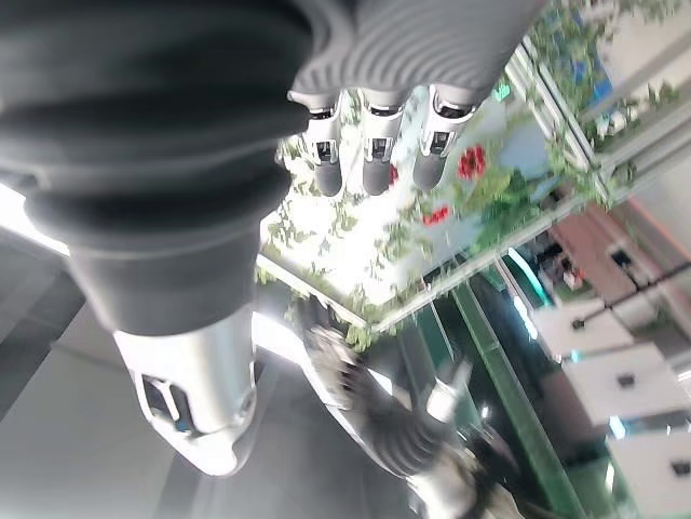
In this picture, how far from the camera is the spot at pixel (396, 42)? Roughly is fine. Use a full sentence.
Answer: Along the camera's viewing axis, the spot at pixel (396, 42) is 68 millimetres out.
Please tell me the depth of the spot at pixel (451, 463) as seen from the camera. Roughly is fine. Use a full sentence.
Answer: In camera coordinates, the spot at pixel (451, 463) has a depth of 303 millimetres.
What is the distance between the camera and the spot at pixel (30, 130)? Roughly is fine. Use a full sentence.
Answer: The spot at pixel (30, 130) is at a depth of 46 millimetres.
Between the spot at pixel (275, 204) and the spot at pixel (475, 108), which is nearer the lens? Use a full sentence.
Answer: Depth-wise, of the spot at pixel (475, 108) and the spot at pixel (275, 204), the nearer is the spot at pixel (275, 204).
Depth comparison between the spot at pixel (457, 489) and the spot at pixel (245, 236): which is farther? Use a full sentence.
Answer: Comparing the spot at pixel (245, 236) and the spot at pixel (457, 489), the more distant object is the spot at pixel (457, 489).
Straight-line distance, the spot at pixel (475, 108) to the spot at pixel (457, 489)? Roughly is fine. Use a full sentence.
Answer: The distance of the spot at pixel (475, 108) from the spot at pixel (457, 489) is about 311 millimetres.
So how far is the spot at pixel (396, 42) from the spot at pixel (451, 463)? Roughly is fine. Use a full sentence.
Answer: The real-world distance between the spot at pixel (396, 42) and the spot at pixel (451, 463) is approximately 331 millimetres.
